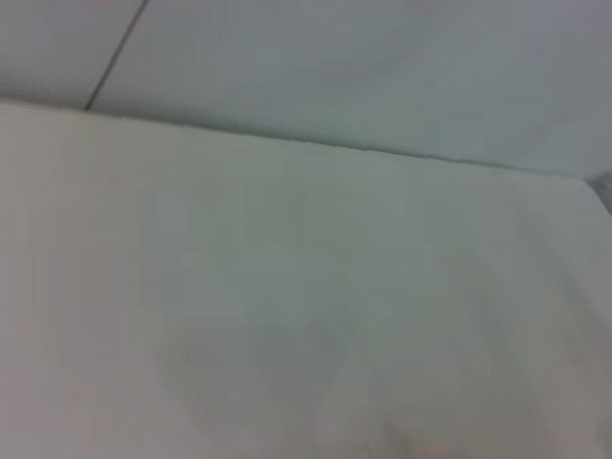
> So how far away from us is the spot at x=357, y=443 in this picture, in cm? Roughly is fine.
33cm
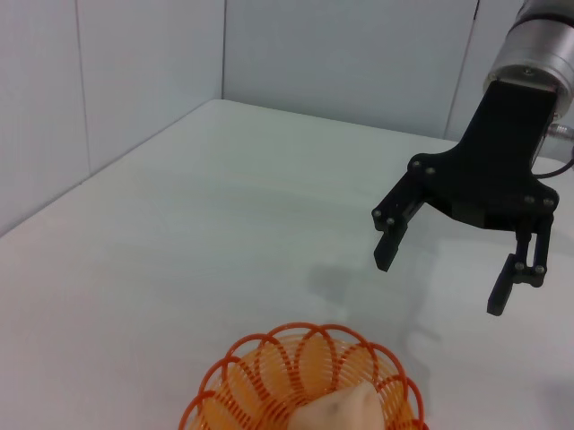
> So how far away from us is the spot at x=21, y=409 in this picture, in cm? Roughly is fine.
35cm
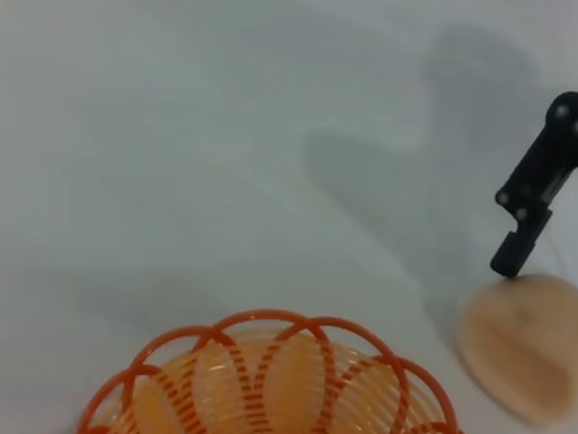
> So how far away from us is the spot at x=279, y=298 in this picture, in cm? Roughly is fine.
41cm
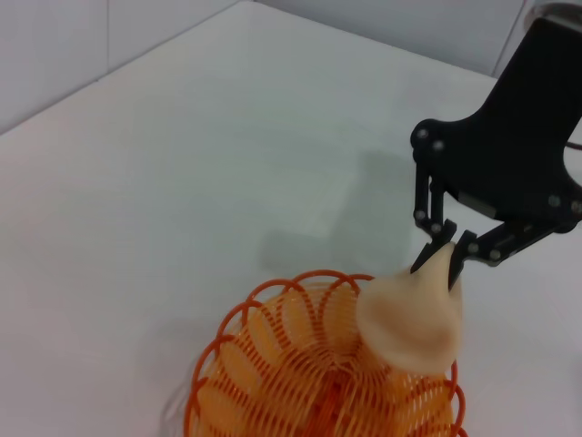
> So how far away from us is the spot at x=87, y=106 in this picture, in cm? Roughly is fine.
53cm
